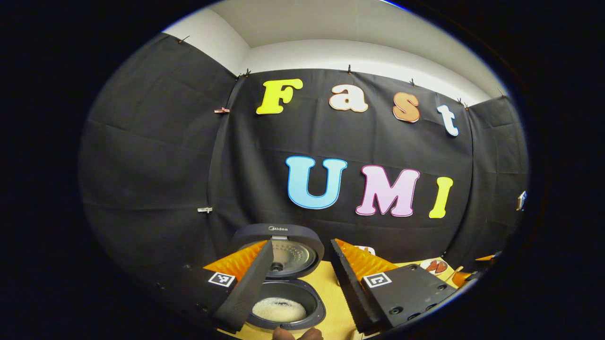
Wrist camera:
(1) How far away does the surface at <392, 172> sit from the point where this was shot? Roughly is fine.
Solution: Somewhere near 73 cm.
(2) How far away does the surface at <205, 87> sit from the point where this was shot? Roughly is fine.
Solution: Somewhere near 69 cm.
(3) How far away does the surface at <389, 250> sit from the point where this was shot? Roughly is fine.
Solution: Somewhere near 68 cm.
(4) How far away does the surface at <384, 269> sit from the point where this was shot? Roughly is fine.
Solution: Somewhere near 7 cm.
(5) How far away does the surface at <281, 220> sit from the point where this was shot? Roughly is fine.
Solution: Somewhere near 83 cm.
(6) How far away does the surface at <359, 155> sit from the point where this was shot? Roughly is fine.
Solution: Somewhere near 77 cm.
